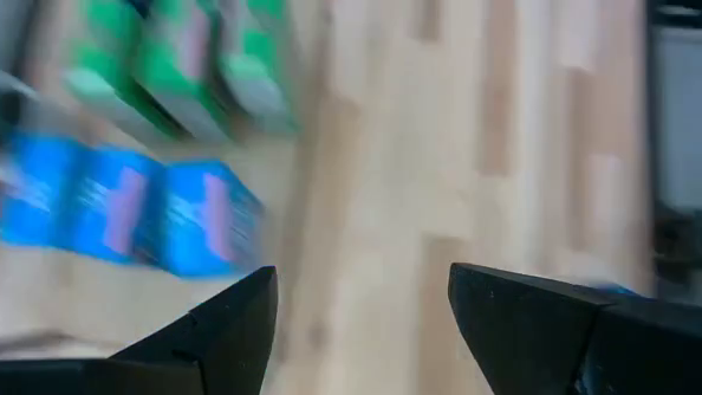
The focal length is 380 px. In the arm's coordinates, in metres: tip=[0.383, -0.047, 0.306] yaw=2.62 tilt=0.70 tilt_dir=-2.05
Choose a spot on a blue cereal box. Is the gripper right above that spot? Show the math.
Blue cereal box: pixel (214, 212)
Going straight down, the gripper lands at: (350, 336)
Gap right in the picture ≈ -0.089 m
Gap up in the picture ≈ 0.069 m
Picture right, in the arm's axes = (cos(yaw), sin(yaw)) = (cos(2.62), sin(2.62)) = (-0.867, 0.498)
Picture up, in the arm's axes = (-sin(yaw), cos(yaw)) = (-0.498, -0.867)
Move = gap right × picture right + gap up × picture up = -0.089 × (-0.867, 0.498) + 0.069 × (-0.498, -0.867) = (0.043, -0.104) m
New position = tip + move = (0.383, -0.047) + (0.043, -0.104) = (0.426, -0.151) m
Length of the move = √(0.043² + (-0.104)²) = 0.113 m
Lined up (within 0.02 m)? 0.113 ≥ 0.02, so no
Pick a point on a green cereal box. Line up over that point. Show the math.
Green cereal box: pixel (177, 72)
Going straight down, the gripper lands at: (350, 336)
Gap right in the picture ≈ -0.120 m
Gap up in the picture ≈ 0.170 m
Picture right, in the arm's axes = (cos(yaw), sin(yaw)) = (cos(2.62), sin(2.62)) = (-0.867, 0.498)
Picture up, in the arm's axes = (-sin(yaw), cos(yaw)) = (-0.498, -0.867)
Move = gap right × picture right + gap up × picture up = -0.120 × (-0.867, 0.498) + 0.170 × (-0.498, -0.867) = (0.019, -0.207) m
New position = tip + move = (0.383, -0.047) + (0.019, -0.207) = (0.402, -0.254) m
Length of the move = √(0.019² + (-0.207)²) = 0.208 m
Lined up to begin with (within 0.02 m)? 0.208 ≥ 0.02, so no
